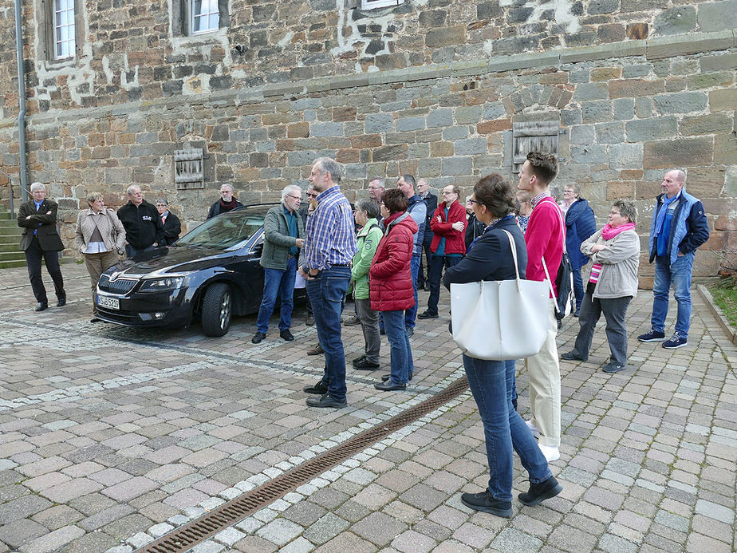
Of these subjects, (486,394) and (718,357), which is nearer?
(486,394)

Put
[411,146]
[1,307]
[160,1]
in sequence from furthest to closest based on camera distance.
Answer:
[160,1] > [411,146] > [1,307]

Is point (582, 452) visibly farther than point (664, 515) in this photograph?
Yes

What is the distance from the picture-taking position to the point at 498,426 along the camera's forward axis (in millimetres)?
2955

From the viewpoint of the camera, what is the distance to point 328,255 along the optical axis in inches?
175

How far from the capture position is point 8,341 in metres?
6.63

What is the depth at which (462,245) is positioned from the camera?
7.95 metres

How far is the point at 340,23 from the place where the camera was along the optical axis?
11.7 m

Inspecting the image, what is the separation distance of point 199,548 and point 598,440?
269 centimetres

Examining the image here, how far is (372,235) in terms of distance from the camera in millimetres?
5793

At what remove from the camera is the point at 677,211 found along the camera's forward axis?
638 centimetres

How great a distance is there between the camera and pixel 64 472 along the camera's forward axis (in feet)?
11.0

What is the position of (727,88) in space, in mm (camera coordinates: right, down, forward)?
(5483, -2866, 9062)

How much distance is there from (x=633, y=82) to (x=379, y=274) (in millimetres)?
6890

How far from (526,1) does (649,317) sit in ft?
19.2

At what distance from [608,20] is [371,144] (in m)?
4.63

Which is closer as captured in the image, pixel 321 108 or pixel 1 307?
pixel 1 307

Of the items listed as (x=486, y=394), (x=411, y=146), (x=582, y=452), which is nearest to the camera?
(x=486, y=394)

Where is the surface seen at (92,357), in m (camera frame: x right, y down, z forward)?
(-2.77, 0.82, 5.95)

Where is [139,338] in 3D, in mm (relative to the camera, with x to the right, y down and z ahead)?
(-2686, 731, 6965)

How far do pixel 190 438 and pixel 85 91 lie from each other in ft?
44.6

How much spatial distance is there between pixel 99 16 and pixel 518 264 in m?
14.9

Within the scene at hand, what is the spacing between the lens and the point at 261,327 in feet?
22.6
